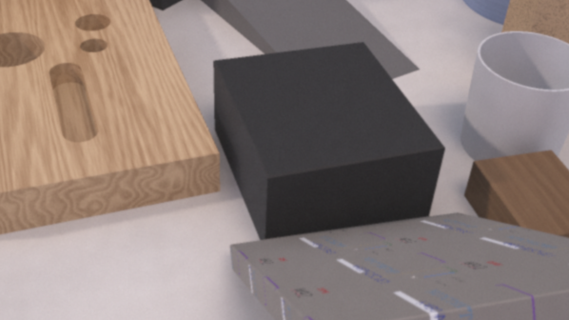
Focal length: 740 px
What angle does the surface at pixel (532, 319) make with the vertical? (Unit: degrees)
37

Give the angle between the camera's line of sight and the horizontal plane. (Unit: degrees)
39

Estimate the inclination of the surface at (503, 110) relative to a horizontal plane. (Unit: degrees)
88

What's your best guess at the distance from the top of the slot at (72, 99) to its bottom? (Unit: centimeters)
1.3

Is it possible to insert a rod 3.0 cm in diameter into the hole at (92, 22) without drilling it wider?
No

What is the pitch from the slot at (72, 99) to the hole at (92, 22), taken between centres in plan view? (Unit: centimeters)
8.1

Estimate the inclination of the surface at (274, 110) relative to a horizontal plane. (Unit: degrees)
0

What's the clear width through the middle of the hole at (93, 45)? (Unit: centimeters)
1.5

